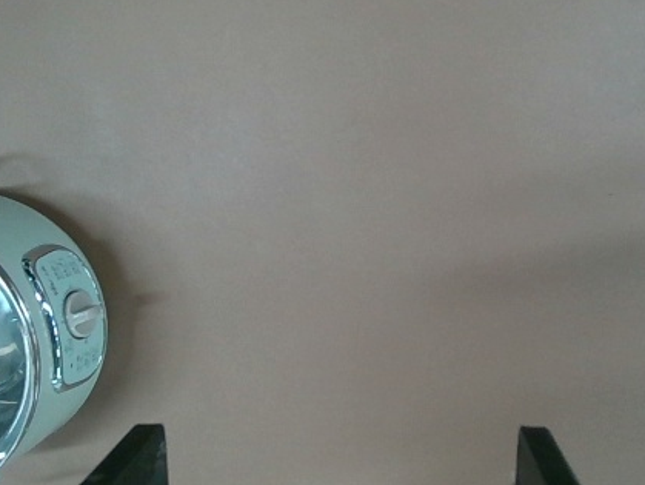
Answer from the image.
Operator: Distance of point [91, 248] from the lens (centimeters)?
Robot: 59.9 cm
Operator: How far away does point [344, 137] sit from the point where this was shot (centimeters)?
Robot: 56.4 cm
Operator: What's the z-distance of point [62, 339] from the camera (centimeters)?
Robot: 49.3 cm
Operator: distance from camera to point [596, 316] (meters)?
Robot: 0.563 m
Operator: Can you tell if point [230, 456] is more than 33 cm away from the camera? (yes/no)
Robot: yes
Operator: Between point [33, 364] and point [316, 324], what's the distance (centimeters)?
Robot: 24.2 cm
